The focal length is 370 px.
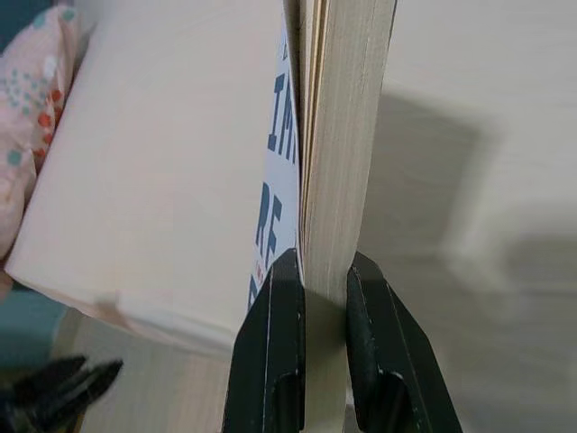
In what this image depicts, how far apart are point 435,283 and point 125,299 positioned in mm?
283

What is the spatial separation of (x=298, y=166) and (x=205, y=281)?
22.2 centimetres

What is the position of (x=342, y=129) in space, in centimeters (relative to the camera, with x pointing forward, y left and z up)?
(8.3, -1.3, 1.9)

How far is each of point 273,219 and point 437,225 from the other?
10.2 cm

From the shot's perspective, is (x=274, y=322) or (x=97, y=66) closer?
(x=274, y=322)

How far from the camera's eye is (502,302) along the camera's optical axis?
0.163m

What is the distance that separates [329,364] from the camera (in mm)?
88

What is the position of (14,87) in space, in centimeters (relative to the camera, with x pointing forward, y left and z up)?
(76.4, 56.8, 25.9)

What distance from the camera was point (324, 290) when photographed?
0.280 feet

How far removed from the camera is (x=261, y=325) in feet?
0.244

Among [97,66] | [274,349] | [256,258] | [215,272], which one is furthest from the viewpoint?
[97,66]

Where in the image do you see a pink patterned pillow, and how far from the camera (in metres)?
[32,118], 0.760 metres

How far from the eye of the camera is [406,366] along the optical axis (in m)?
0.067

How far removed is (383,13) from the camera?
8.0cm

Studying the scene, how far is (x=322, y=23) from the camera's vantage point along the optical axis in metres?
0.079

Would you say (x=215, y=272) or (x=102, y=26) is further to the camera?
(x=102, y=26)

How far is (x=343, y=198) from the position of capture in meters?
0.085
